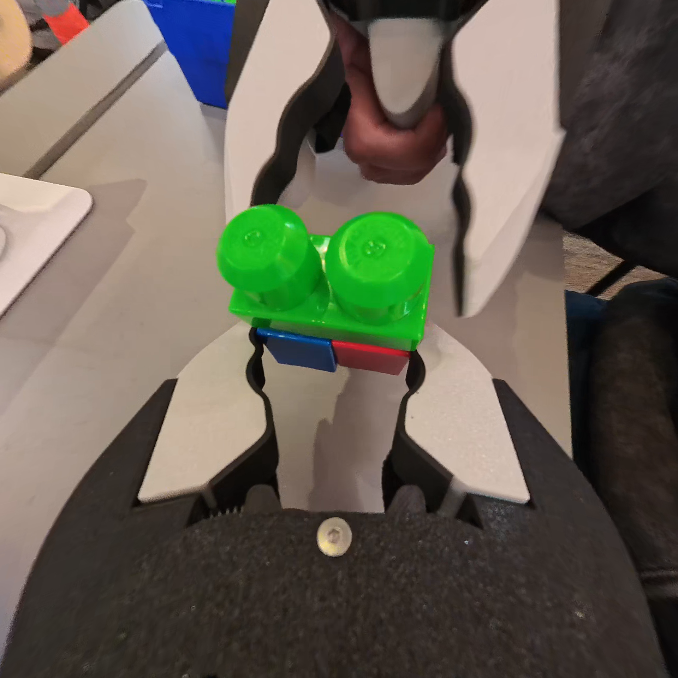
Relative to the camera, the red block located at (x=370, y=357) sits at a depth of 4.4 inches.
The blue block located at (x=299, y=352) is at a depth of 4.6 inches.
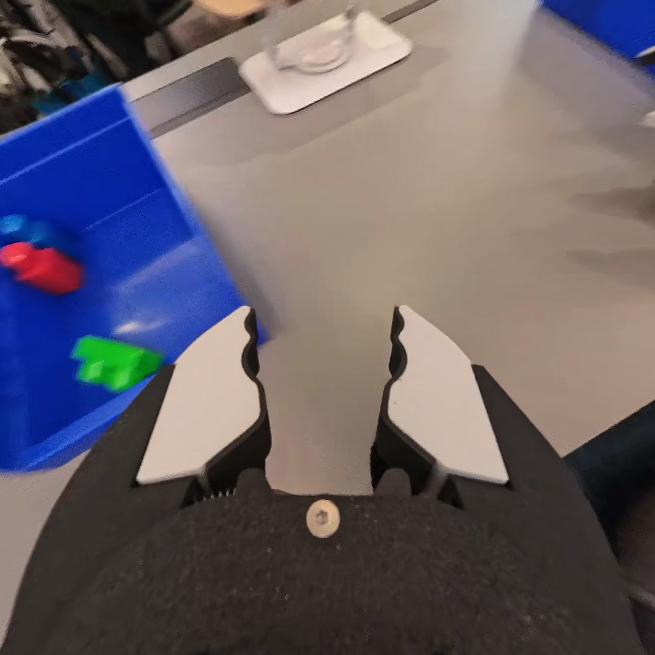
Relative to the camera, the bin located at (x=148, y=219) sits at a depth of 13.5 inches.
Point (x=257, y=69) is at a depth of 16.8 inches.
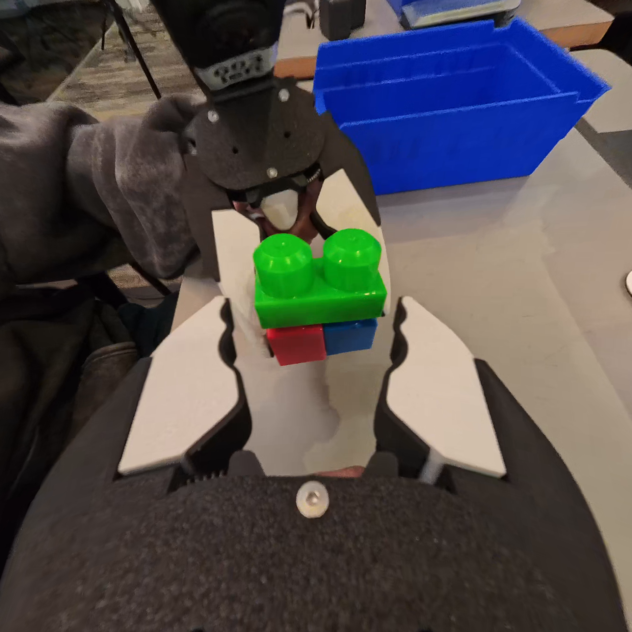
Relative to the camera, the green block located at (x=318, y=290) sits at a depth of 5.0 inches.
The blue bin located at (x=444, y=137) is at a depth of 11.7 inches.
